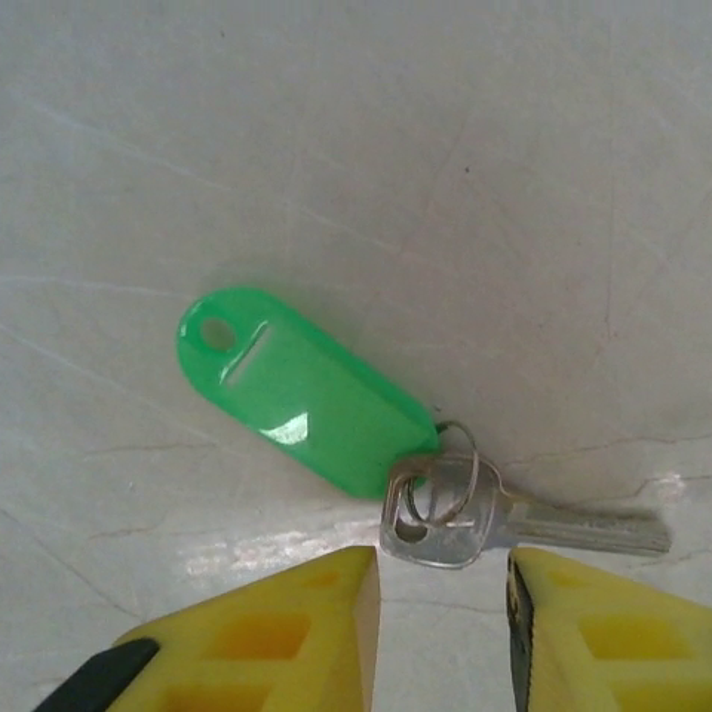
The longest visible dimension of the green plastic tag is 42 mm.
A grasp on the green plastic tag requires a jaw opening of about 21 mm.
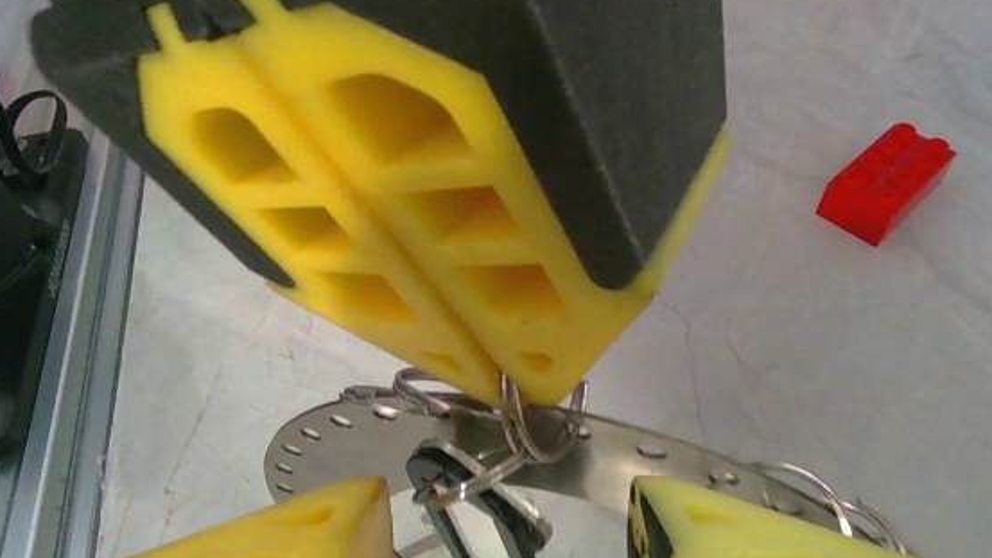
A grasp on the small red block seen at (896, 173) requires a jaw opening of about 33 mm.
